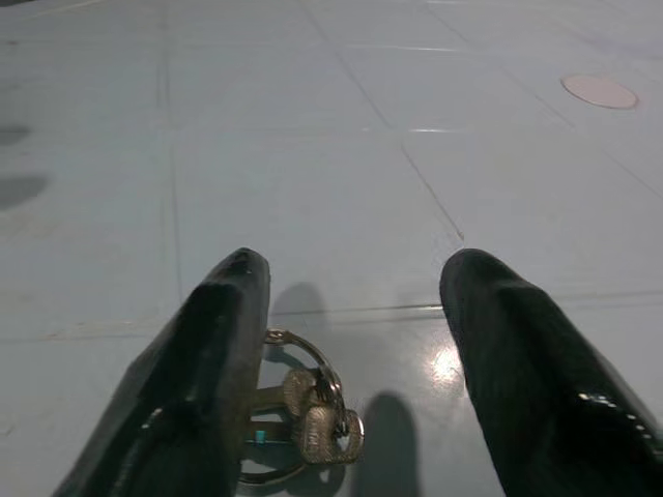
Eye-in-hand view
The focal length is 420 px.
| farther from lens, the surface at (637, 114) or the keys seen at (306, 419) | The surface at (637, 114). |
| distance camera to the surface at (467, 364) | 95 mm. |
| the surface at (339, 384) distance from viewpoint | 118 mm. |
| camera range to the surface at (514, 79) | 275 mm. |
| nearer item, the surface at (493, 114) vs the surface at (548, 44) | The surface at (493, 114). |
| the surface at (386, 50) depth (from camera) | 290 mm. |
